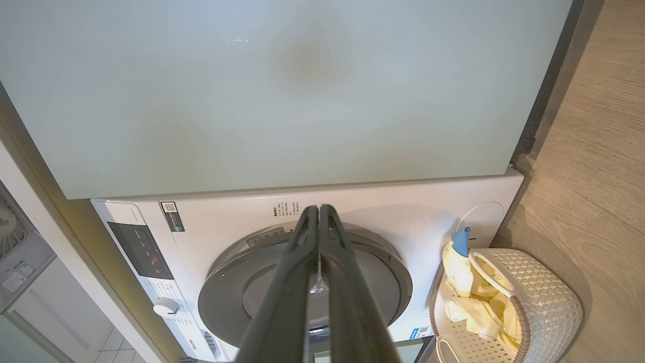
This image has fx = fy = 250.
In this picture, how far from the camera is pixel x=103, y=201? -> 404mm
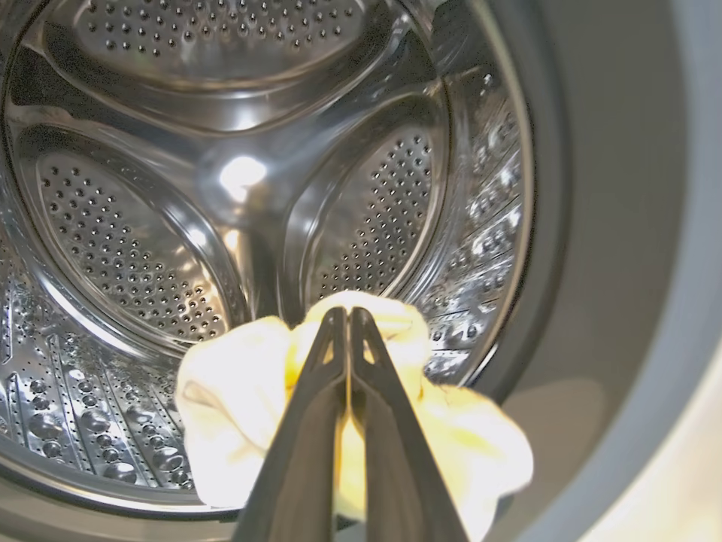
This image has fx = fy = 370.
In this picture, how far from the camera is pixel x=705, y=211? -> 80mm
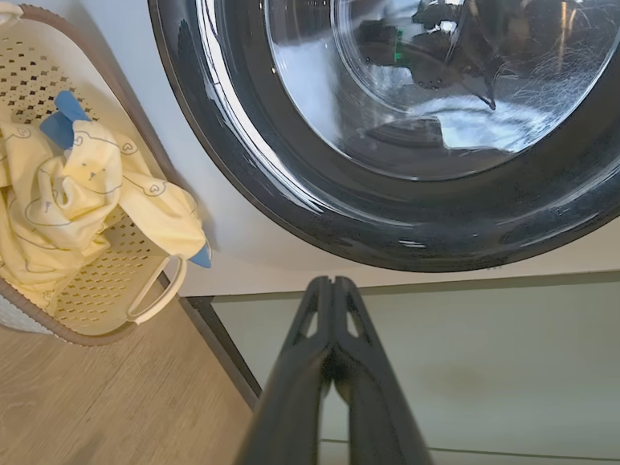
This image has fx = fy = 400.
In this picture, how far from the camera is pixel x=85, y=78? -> 420mm
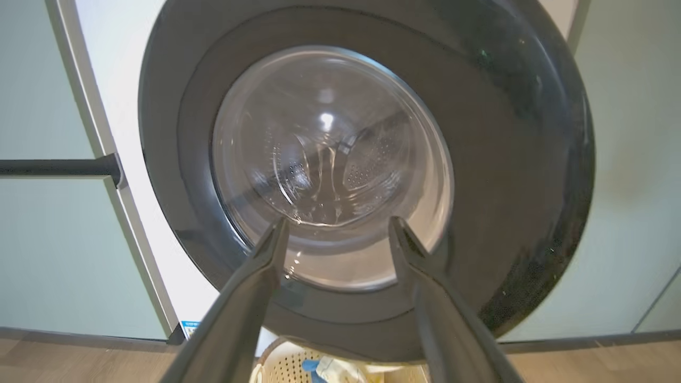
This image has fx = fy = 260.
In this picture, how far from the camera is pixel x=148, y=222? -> 419mm
